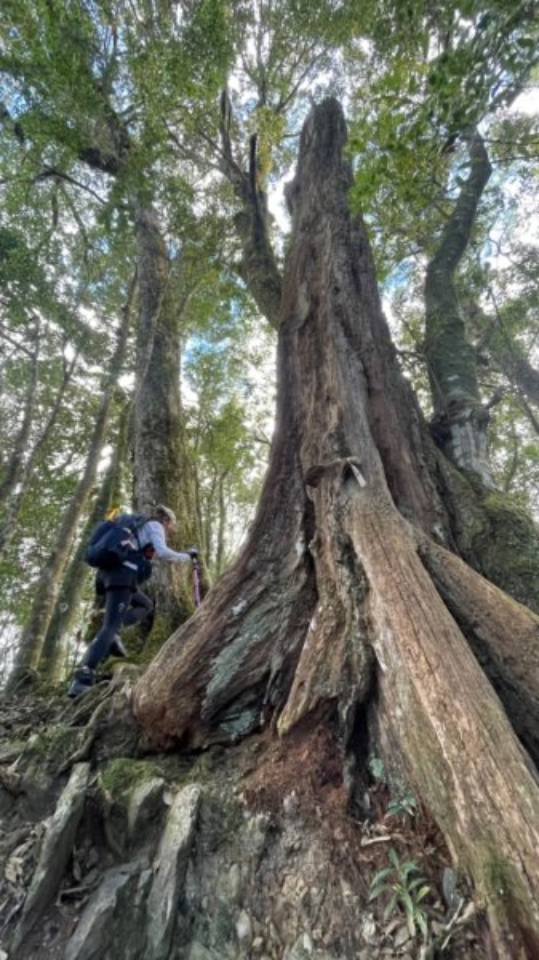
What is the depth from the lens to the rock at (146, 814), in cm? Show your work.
Edge pixels: (164, 780), (128, 838)
Real span across the line of sight ~ 34.3 cm
Span in pixels = sqrt((164 - 128)**2 + (838 - 780)**2) = 68 px
Focal length ~ 440 px
Distance = focal length * real span / span in pixels = 440 * 34.3 / 68 = 221.9 cm
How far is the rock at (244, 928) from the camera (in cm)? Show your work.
Edge pixels: (242, 909), (244, 943)
Real span across the line of sight ~ 13.6 cm
Span in pixels = sqrt((244 - 242)**2 + (943 - 909)**2) = 34 px
Distance = focal length * real span / span in pixels = 440 * 13.6 / 34 = 176.0 cm
